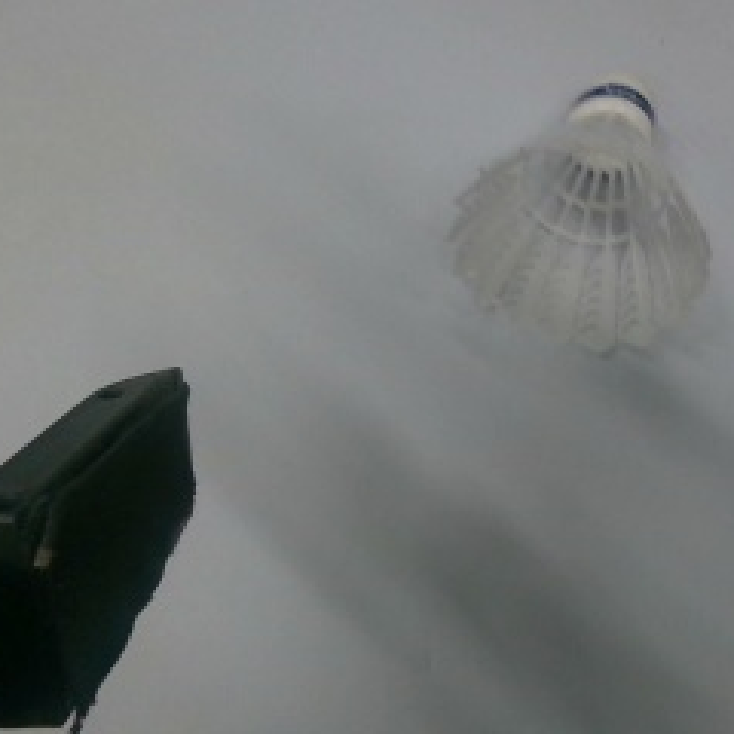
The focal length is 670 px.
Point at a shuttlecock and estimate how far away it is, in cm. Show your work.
Location: (579, 237)
Opposite edges: (524, 149), (665, 326)
Size in the image = √((665 - 524)² + (326 - 149)²) = 226 px
Actual size ≈ 6.9 cm
Distance from the camera = focal length · actual size / size in the image = 670 · 6.9 / 226 = 20.5 cm
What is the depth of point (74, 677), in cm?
6.5
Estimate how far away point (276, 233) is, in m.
0.202
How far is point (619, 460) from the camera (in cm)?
17.7
